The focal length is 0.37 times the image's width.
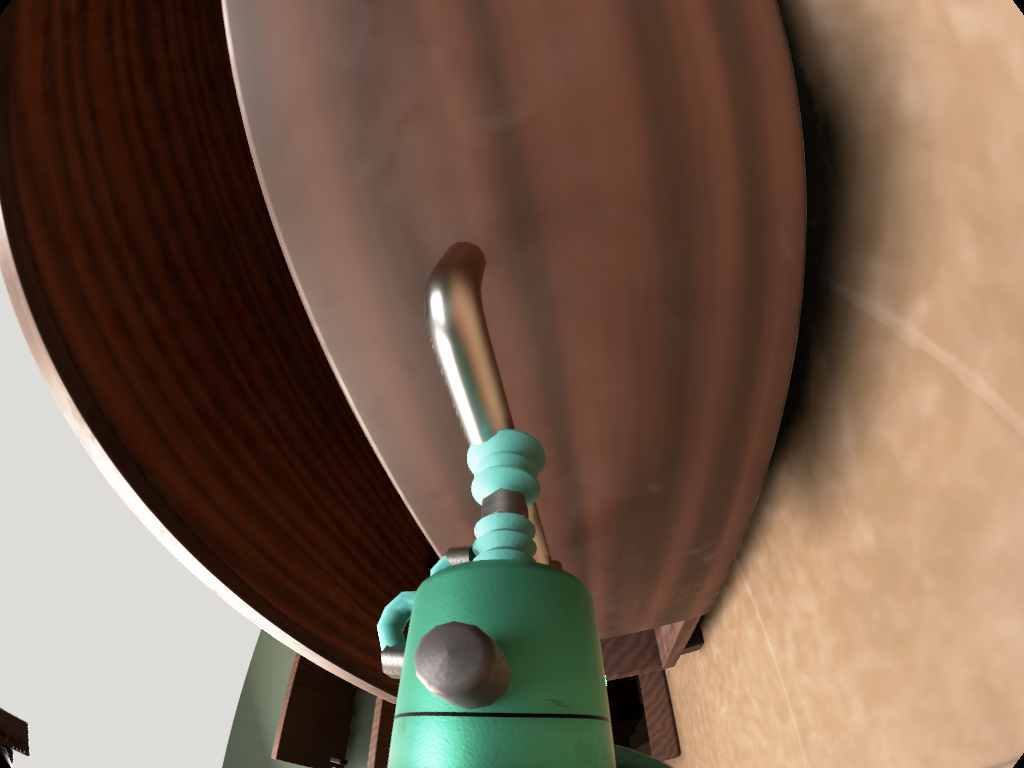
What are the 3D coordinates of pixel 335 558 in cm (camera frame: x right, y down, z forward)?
(-41.6, 41.1, 76.5)

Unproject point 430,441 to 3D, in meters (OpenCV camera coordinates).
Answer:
(-0.042, 0.029, 0.190)

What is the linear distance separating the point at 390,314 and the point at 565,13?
0.14 meters

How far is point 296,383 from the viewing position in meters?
0.78

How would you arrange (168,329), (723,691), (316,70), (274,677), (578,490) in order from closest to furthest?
(316,70), (578,490), (168,329), (723,691), (274,677)

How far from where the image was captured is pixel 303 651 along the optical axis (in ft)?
1.92

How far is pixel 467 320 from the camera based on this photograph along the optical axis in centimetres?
9.5

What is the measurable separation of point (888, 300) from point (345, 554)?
1.06m

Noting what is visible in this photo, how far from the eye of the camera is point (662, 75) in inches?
4.00

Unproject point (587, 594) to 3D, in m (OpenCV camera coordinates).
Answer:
(0.015, 0.042, 0.067)

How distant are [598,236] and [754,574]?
0.67 metres

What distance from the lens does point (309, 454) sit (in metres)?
0.78

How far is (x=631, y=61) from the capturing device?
0.10 m

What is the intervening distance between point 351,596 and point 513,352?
0.90 m

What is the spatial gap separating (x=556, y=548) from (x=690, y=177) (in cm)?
23.1

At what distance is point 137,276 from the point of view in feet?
1.18

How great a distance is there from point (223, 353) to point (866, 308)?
905mm

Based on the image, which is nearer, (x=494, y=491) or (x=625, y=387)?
(x=494, y=491)

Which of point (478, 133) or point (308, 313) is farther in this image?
point (308, 313)

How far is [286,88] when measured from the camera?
3.89 inches

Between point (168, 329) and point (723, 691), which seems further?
point (723, 691)

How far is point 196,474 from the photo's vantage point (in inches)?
17.57

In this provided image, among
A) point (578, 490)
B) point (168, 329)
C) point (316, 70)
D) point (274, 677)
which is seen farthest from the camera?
point (274, 677)
